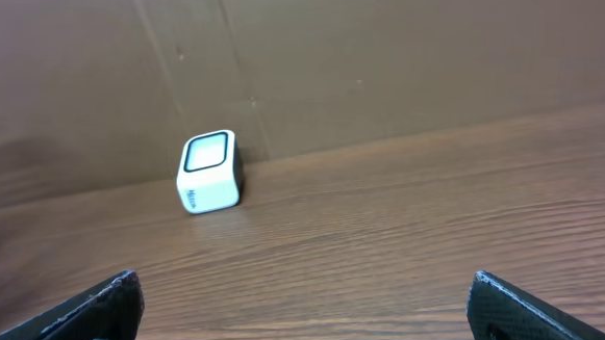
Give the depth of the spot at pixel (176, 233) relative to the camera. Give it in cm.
About 49.4 cm from the camera.
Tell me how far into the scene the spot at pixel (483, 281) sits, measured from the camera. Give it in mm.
It's about 87 mm away.
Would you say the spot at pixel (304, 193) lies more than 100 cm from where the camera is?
No.
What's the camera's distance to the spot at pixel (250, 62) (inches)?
22.7 in from the camera.
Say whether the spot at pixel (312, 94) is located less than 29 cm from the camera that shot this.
No.
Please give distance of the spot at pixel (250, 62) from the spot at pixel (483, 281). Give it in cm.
It's about 55.1 cm.
